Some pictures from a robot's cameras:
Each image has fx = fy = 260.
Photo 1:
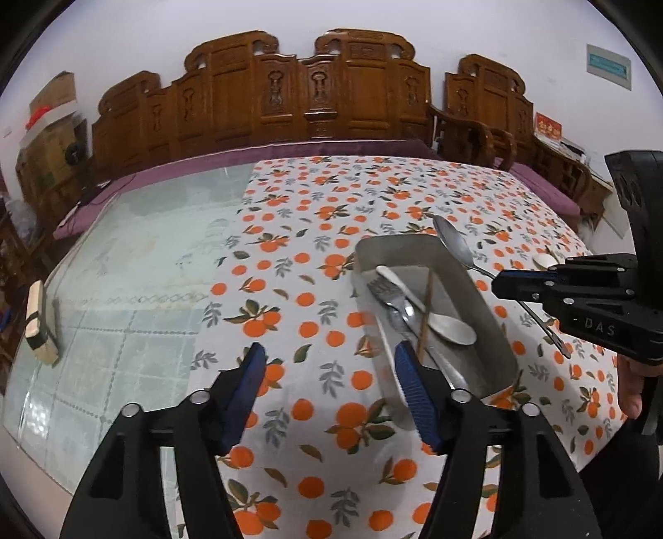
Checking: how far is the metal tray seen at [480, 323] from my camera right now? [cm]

Around 23.7 cm.

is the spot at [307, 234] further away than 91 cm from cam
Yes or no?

No.

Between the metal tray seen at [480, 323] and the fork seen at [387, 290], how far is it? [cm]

roughly 11.6 cm

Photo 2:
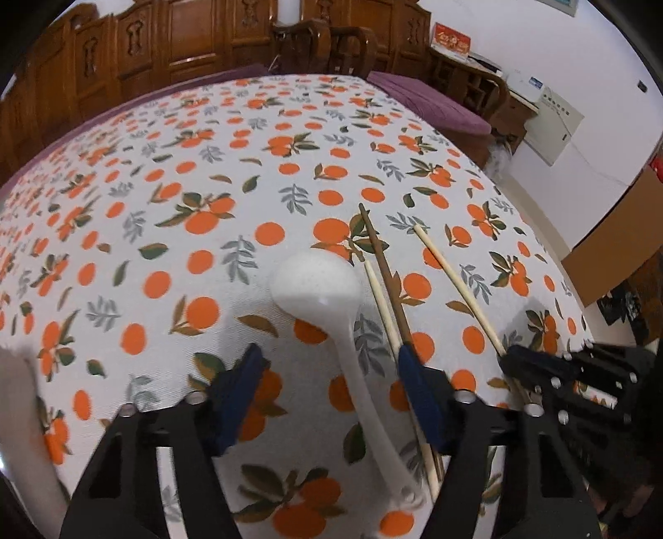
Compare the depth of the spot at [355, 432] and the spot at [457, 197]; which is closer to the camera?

The spot at [355, 432] sits closer.

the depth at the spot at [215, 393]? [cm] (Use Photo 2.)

I'd say 7.7 cm.

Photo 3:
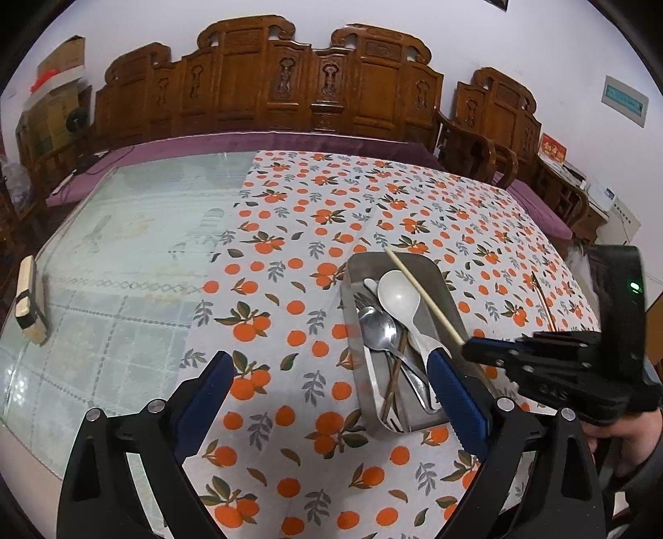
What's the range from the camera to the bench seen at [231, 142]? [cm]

Its depth is about 94.3 cm.

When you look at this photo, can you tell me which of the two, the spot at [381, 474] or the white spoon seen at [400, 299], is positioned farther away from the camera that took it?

Looks like the white spoon seen at [400, 299].

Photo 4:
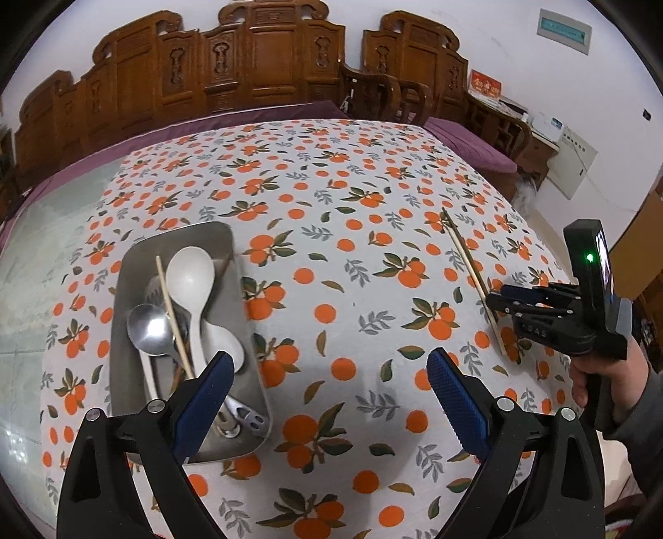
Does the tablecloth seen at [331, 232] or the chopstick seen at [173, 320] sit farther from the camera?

I think the tablecloth.

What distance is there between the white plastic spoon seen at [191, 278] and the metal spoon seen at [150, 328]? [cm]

Best guess: 6.5 cm.

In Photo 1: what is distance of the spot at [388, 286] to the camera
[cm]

The depth is 30.6 cm.

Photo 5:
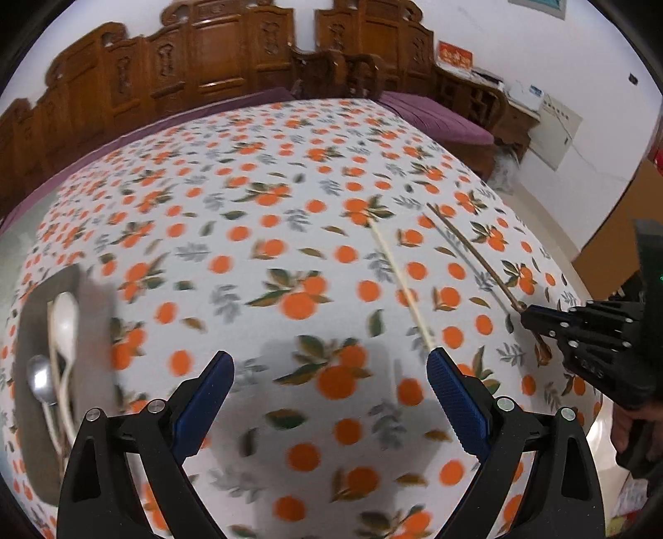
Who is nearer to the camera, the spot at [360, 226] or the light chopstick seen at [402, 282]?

The nearer one is the light chopstick seen at [402, 282].

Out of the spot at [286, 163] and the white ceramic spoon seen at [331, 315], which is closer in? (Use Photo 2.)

The white ceramic spoon seen at [331, 315] is in front.

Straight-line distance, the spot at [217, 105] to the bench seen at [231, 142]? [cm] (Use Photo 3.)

~34.1 cm

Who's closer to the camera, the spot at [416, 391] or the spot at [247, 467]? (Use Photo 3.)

The spot at [247, 467], it seems.

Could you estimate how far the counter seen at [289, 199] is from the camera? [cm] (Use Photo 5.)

It's 27.6 cm away.

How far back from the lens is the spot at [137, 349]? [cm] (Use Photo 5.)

About 16.4 cm from the camera.

